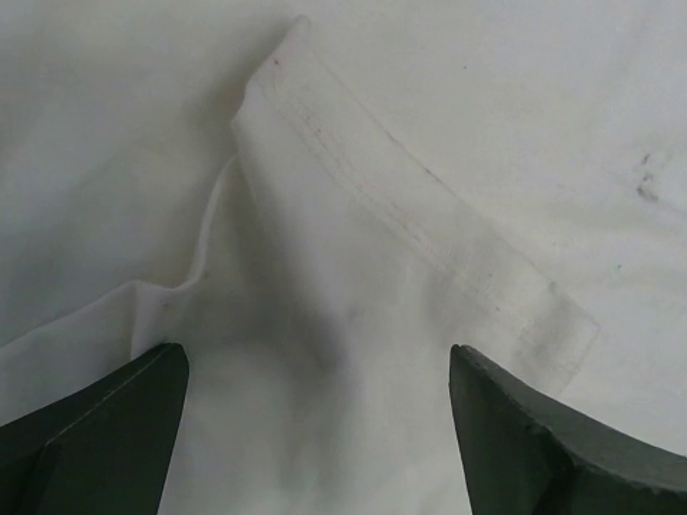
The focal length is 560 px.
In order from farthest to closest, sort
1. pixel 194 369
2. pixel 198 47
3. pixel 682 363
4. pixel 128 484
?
pixel 682 363 → pixel 194 369 → pixel 198 47 → pixel 128 484

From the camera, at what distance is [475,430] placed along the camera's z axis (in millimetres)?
120

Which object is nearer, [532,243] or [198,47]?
[198,47]

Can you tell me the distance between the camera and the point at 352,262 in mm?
164

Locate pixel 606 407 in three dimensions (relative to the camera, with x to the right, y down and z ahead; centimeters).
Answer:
(12.0, 6.8, 24.9)

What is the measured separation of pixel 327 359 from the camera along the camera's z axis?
0.166m

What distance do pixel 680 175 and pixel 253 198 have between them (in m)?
0.182

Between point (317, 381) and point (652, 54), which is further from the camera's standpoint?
point (652, 54)

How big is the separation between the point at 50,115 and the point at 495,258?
13.9cm

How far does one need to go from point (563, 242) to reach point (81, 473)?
0.176m

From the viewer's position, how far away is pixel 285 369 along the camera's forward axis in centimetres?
16.4

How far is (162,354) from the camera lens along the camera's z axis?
0.133 m

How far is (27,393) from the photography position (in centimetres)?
13.7

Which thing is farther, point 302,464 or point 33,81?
point 302,464

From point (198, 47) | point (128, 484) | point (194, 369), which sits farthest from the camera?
point (194, 369)

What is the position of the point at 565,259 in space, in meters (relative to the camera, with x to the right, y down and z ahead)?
(0.084, 0.001, 0.209)

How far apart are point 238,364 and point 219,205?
47 mm

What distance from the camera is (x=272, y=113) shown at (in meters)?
0.143

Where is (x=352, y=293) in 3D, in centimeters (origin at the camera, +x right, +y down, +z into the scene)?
(0.3, 1.1, 16.6)

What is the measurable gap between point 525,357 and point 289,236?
109mm

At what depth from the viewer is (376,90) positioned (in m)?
0.156

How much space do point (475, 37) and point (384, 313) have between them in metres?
0.088

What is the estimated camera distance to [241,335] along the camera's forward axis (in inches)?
6.18
